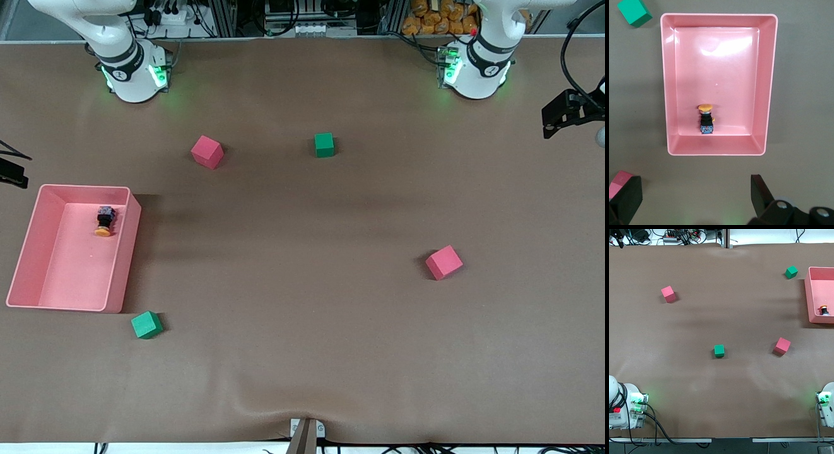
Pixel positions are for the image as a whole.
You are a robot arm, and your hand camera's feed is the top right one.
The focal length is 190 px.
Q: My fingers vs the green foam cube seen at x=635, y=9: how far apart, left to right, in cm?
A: 15.2 cm left, more or less.
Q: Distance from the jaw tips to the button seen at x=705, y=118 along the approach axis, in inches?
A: The button seen at x=705, y=118 is 13.7 in ahead.
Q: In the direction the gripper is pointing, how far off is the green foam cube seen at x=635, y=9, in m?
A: Estimated 0.286 m.
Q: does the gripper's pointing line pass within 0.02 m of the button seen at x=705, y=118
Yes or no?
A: Yes.
